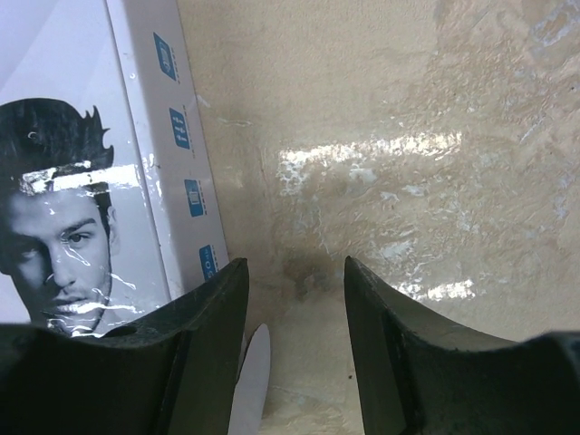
Work out how far point (227, 149) is from the camera's viewpoint. Answer: approximately 7.1 in
Give me the direct distance from point (227, 149) to point (396, 273). Answer: approximately 4.1 in
dist point (257, 186) to point (490, 57)? Answer: approximately 5.0 in
Could you estimate how far point (313, 69) is from the camera? Answer: approximately 6.8 in
how about point (490, 57), is it farther than 10 in from the camera
Write 1 for yes and 0 for no. Answer: 0
If I drew a straight line from point (399, 165) to point (230, 236), how long would it be? Answer: approximately 3.6 in
